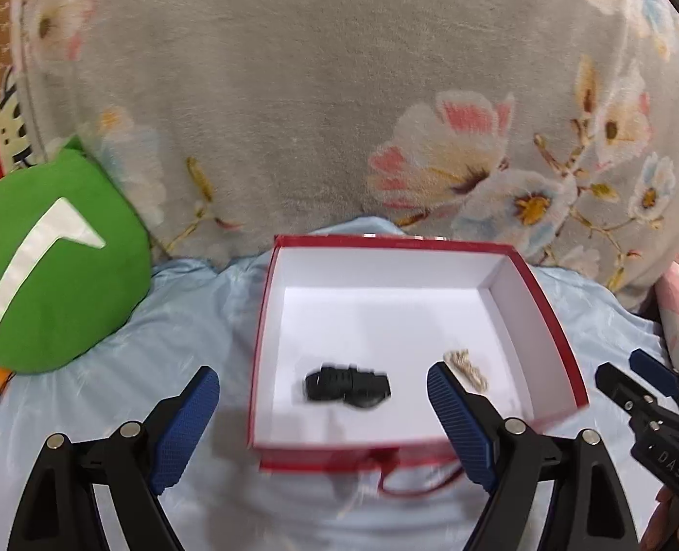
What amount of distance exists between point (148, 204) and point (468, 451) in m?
0.45

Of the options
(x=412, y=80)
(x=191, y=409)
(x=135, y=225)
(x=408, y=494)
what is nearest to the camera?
(x=191, y=409)

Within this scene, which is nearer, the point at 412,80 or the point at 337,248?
the point at 412,80

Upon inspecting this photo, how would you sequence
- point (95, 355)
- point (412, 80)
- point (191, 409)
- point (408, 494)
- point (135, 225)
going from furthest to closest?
1. point (135, 225)
2. point (95, 355)
3. point (412, 80)
4. point (408, 494)
5. point (191, 409)

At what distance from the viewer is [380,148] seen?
1.088 feet

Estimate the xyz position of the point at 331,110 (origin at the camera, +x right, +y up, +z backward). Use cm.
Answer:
(-0.6, 18.2, -29.4)

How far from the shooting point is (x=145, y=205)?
1.183 feet

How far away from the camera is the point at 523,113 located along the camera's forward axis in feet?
0.91

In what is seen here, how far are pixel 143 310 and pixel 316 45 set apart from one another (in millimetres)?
405

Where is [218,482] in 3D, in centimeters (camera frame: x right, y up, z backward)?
(-11.2, -19.6, -21.6)

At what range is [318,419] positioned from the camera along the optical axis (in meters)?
0.29

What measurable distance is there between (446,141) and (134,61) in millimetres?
377

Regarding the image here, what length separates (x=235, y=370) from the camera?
1.029ft

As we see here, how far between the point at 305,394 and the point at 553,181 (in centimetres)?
44.5

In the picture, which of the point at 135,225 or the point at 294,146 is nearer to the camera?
the point at 294,146

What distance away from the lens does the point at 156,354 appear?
316 millimetres

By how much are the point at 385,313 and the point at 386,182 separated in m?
0.17

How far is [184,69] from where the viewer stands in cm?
23.4

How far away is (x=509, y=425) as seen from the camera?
0.07m

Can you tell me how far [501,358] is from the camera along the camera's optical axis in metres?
0.35

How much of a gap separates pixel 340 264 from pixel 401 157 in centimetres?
15.7

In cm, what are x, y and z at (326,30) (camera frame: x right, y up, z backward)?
(-0.8, 24.2, -22.1)
